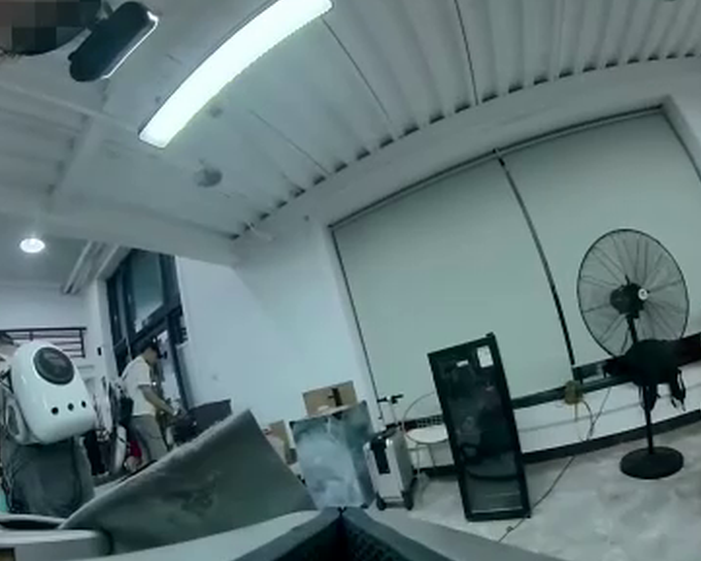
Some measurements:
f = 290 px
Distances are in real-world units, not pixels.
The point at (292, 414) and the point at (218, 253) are 1.96 m apart.
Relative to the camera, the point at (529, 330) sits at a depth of 2.20 m.
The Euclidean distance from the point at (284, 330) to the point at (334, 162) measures 1.73 m.
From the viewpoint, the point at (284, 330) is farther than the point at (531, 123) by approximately 0.72 m.
